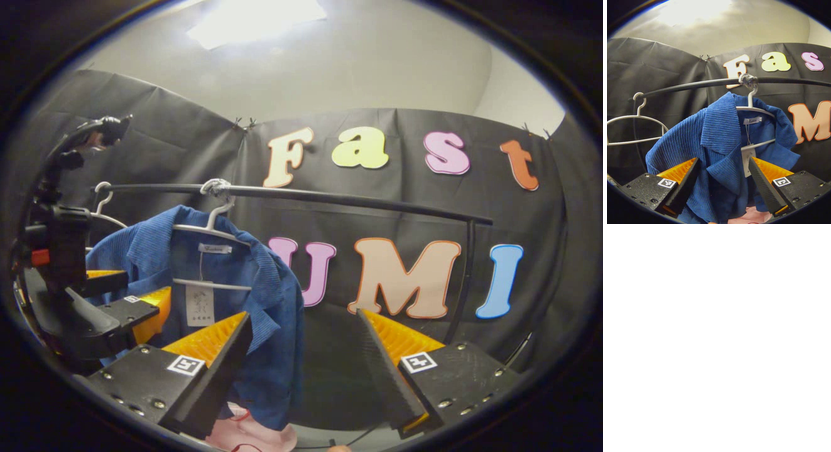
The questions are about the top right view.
(1) i need the depth for the black rail seen at (698, 84)
1. 22.6 centimetres
2. 12.4 centimetres
Solution: 1. 22.6 centimetres
(2) What distance separates the spot at (764, 53) from the camera?
1. 118.1 centimetres
2. 35.1 centimetres
3. 19.2 centimetres
4. 64.4 centimetres
Solution: 4. 64.4 centimetres
(3) From the camera, how far is the spot at (748, 50)?
1. 74.2 centimetres
2. 142.1 centimetres
Solution: 1. 74.2 centimetres
(4) ok so the spot at (657, 87) and the spot at (738, 69), which one is further away from the camera in this shot
1. the spot at (738, 69)
2. the spot at (657, 87)
Solution: 1. the spot at (738, 69)
(5) the spot at (792, 60) or the spot at (674, 144) nearer to camera
1. the spot at (674, 144)
2. the spot at (792, 60)
Solution: 1. the spot at (674, 144)
(6) How far into the scene is the spot at (792, 102), counting from the camera?
1. 23.3 centimetres
2. 48.9 centimetres
Solution: 2. 48.9 centimetres
(7) What is the direct line distance between the spot at (738, 69) and the black rail seen at (698, 84)?
1. 25.6 centimetres
2. 106.9 centimetres
3. 66.4 centimetres
4. 41.2 centimetres
Solution: 3. 66.4 centimetres
